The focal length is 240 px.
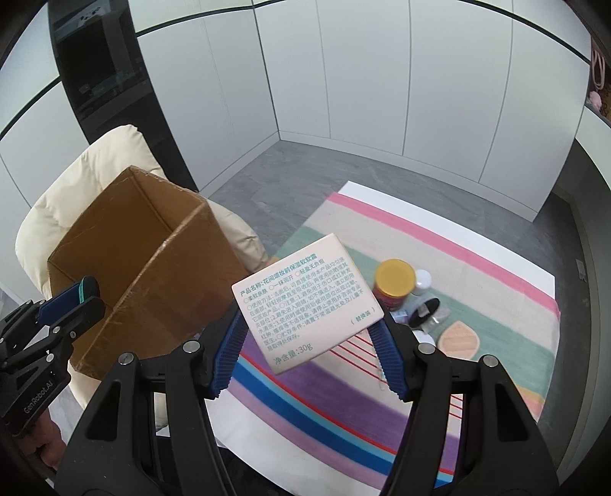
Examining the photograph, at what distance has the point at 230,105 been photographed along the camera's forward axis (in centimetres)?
112.9

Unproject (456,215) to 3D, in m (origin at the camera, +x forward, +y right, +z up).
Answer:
(0.987, 0.743, 0.122)

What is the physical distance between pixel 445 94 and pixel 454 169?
421mm

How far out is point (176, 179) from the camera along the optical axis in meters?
1.06

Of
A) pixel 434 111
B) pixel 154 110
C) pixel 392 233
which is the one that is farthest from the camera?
pixel 434 111

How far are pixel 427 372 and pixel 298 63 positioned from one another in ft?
4.77

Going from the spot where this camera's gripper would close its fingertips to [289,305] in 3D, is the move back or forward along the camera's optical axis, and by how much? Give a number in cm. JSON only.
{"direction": "back", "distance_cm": 4.0}

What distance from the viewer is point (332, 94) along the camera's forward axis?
3.708 feet

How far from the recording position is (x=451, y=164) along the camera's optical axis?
3.368ft

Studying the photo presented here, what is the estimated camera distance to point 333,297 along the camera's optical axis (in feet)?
0.29

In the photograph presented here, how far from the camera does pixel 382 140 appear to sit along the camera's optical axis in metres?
1.19

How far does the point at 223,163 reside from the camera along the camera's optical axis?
50.69 inches

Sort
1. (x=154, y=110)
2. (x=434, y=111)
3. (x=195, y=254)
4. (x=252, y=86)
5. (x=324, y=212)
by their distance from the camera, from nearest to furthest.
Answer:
(x=195, y=254), (x=324, y=212), (x=154, y=110), (x=434, y=111), (x=252, y=86)

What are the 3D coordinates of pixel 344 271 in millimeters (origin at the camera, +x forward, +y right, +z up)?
(94, 16, -13)

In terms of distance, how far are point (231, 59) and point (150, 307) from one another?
1.33m

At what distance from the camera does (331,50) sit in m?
0.91

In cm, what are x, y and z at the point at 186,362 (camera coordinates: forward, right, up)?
(6.5, -4.1, -4.2)

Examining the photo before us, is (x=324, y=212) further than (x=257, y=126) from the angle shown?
No

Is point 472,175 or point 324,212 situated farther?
point 472,175

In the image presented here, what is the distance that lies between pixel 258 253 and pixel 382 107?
1067 millimetres

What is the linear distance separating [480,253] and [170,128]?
1.25m

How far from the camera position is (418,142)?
106.0 cm

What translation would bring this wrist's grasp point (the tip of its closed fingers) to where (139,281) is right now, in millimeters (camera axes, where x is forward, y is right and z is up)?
(62, -170, -5)

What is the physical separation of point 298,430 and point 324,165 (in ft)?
4.28

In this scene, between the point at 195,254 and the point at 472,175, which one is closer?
the point at 195,254

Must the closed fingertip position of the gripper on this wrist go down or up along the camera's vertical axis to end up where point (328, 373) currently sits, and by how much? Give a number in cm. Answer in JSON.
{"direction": "down", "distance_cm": 14.1}

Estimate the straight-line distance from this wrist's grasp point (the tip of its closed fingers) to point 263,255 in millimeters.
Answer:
284
